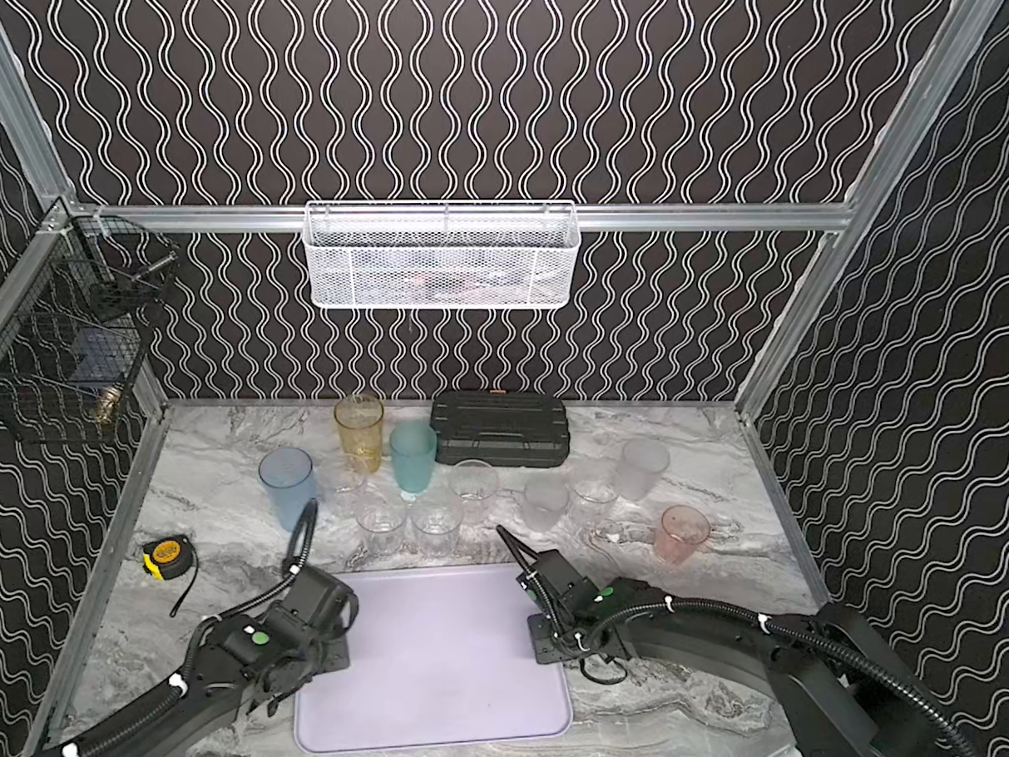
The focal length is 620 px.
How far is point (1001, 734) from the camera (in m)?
0.70
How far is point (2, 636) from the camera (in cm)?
81.7
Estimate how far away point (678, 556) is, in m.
1.00
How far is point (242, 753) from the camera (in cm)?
82.9
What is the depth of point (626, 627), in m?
0.62
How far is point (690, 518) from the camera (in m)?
1.00
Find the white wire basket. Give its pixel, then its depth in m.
(421, 255), 0.615 m
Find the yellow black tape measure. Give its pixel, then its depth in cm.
(165, 556), 97.5 cm
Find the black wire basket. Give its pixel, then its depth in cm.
(61, 348), 95.2 cm
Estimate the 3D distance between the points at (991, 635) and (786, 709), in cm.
44.1
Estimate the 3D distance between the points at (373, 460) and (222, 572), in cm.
31.2
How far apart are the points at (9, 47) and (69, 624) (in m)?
0.81
